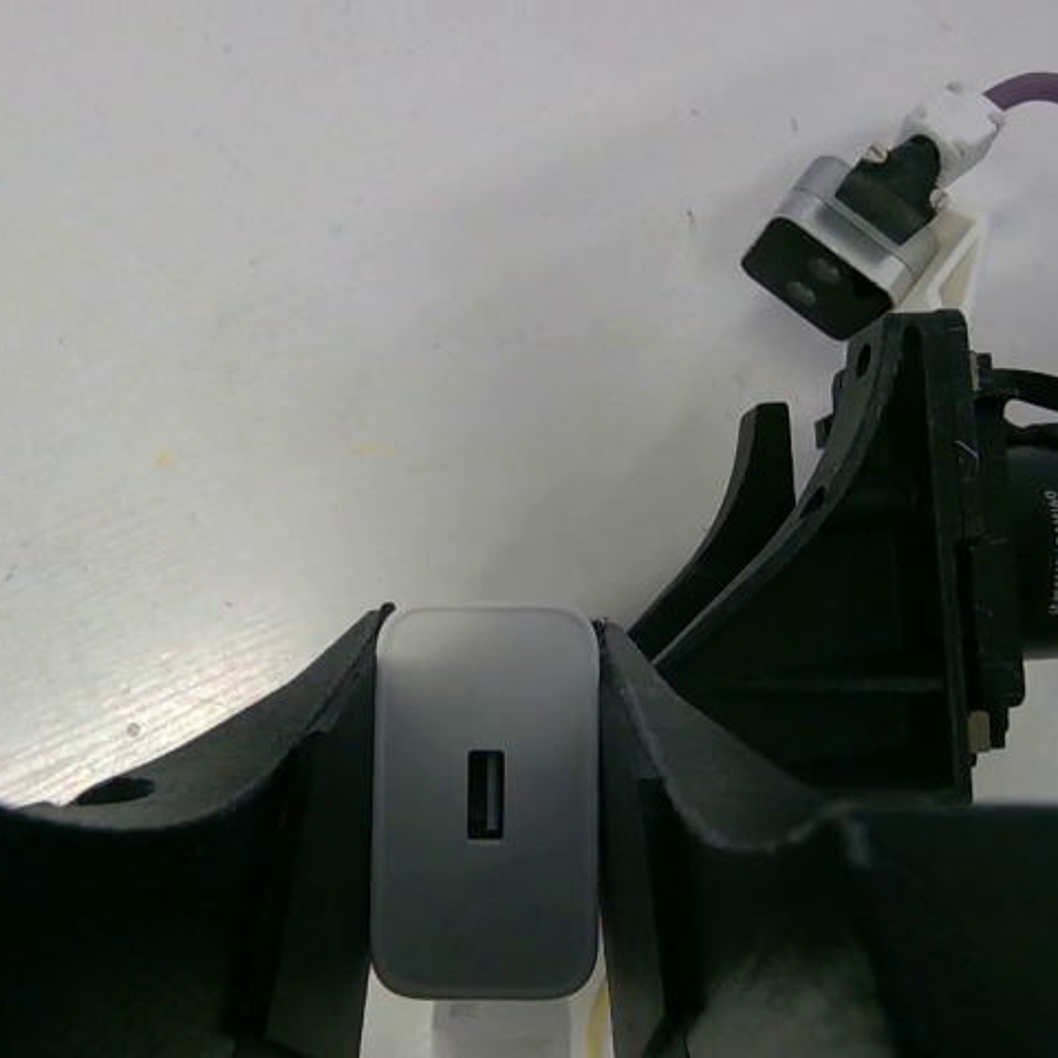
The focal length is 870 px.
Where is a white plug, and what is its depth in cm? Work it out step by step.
Location: (959, 120)
Endpoints: (927, 100), (980, 159)
Size in the image = √((980 - 927)² + (159 - 100)²) = 79 px
Real size ≈ 2.0 cm
Distance = focal length · real size / size in the image = 870 · 2.0 / 79 = 22.0 cm
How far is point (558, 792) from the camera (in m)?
0.117
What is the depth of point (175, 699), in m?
0.285
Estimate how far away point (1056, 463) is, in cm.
20.8
